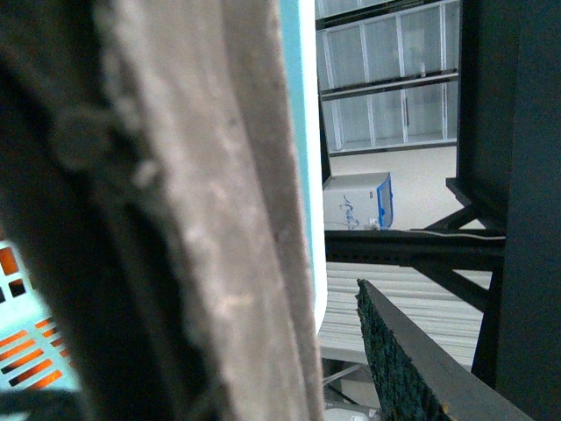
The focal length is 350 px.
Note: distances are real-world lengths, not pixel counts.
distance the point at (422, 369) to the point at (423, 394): 0.4 cm
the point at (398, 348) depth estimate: 7.7 cm
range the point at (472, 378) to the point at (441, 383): 0.7 cm
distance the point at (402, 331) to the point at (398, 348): 0.5 cm
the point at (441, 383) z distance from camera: 6.6 cm
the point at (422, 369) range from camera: 6.9 cm
